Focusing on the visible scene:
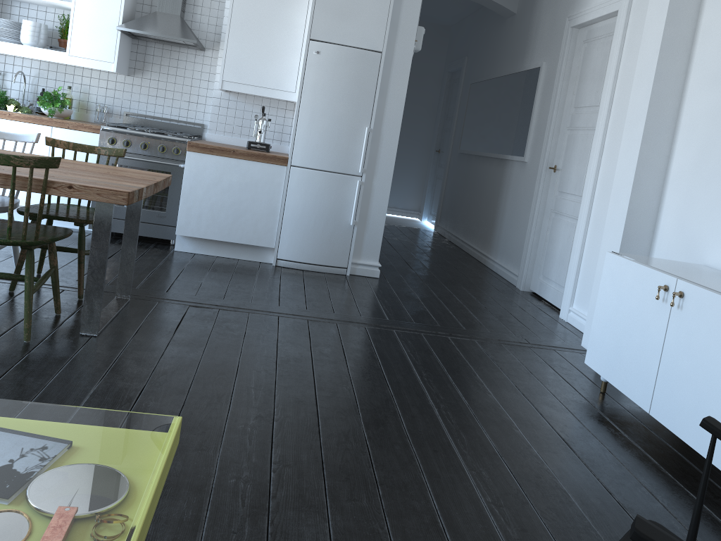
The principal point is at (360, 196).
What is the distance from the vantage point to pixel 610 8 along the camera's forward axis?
4.71 metres

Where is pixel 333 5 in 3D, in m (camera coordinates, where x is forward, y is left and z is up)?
(4.81, 0.21, 1.48)

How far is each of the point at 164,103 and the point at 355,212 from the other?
205 cm

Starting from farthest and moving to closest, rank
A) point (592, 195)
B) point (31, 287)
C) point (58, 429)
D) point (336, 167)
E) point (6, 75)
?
point (58, 429), point (6, 75), point (336, 167), point (592, 195), point (31, 287)

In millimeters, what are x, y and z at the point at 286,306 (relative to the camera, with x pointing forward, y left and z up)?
(3891, 466, -691)

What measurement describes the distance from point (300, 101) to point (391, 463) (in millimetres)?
3439

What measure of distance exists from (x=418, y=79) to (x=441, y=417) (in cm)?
776

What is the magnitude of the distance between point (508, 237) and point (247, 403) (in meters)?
4.17

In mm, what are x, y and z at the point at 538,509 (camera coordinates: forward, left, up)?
(2036, -584, -1028)

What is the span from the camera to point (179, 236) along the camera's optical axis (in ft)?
16.2

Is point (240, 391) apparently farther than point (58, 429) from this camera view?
No

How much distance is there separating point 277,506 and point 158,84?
4446 mm

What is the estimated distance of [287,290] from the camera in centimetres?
428

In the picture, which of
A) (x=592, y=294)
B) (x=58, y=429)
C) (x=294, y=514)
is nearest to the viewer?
(x=294, y=514)

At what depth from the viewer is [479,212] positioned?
7.13 m

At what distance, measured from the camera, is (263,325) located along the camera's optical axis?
11.3 ft

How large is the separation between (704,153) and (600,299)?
41.1 inches

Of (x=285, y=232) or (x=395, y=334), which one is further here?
(x=285, y=232)

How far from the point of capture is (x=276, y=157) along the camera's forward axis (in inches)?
192

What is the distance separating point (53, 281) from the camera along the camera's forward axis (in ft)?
9.98

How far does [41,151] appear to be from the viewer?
499cm

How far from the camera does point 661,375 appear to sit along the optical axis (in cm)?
267

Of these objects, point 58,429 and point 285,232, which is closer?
point 285,232
